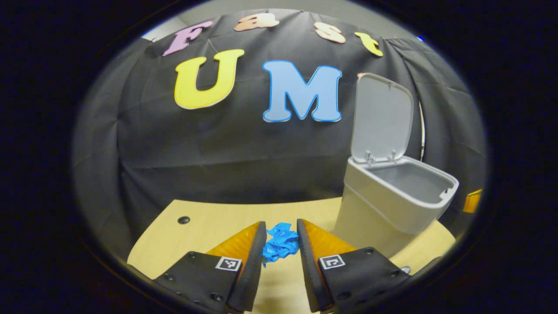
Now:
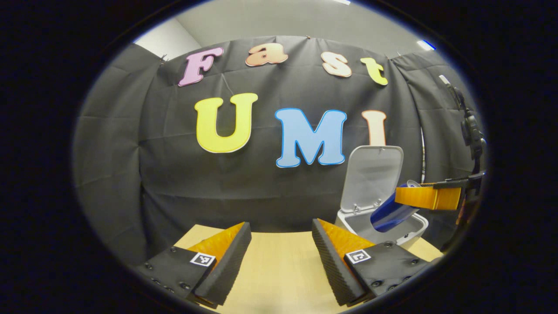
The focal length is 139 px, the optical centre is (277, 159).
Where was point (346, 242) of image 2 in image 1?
on the gripper
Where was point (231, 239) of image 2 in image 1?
on the gripper
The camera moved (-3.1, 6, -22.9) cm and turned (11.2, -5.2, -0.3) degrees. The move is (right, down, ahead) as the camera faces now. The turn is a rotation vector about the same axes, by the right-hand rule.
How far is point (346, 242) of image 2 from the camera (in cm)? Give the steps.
Match in image 1: it moves with the camera, so can't triangulate
Estimated depth: about 7.9 cm
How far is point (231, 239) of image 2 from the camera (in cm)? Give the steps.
Match in image 1: it moves with the camera, so can't triangulate
Estimated depth: about 9.5 cm
